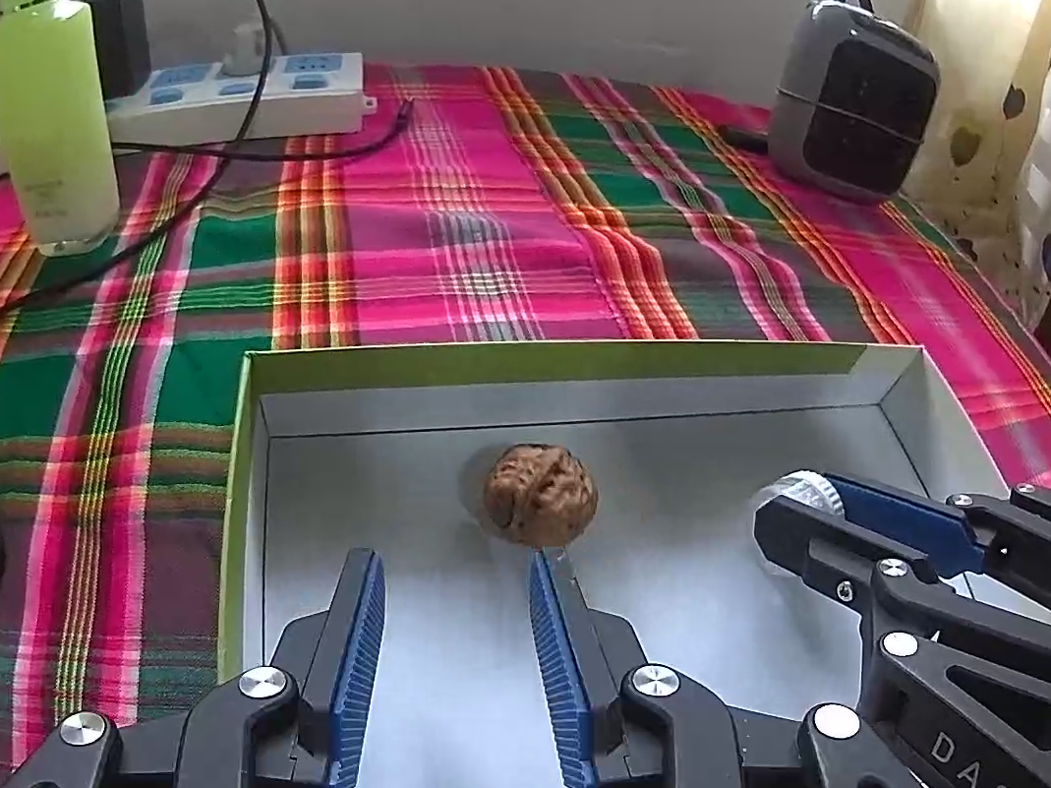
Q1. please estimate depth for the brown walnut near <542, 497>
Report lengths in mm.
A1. 143 mm

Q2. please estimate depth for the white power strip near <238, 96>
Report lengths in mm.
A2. 277 mm

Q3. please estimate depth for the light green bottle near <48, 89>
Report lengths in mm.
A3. 168 mm

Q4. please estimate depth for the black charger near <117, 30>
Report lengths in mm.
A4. 244 mm

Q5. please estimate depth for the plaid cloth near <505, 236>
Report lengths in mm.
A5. 245 mm

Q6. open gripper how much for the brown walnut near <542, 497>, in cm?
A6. 2.8 cm

